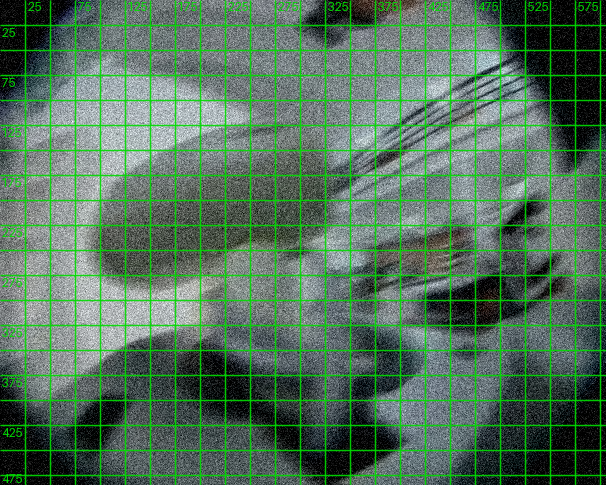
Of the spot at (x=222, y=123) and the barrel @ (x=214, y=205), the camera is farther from the spot at (x=222, y=123).
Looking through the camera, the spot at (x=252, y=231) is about 3 inches away.
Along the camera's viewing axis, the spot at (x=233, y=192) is 3 inches out.
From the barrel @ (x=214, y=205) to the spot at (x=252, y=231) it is 1 inch.
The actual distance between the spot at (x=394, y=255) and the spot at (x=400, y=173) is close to 183 inches.
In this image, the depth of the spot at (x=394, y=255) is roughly 223 inches.
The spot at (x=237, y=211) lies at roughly 3 inches from the camera.
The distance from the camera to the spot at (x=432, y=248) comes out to 205 inches.
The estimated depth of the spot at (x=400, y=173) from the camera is 81 inches.
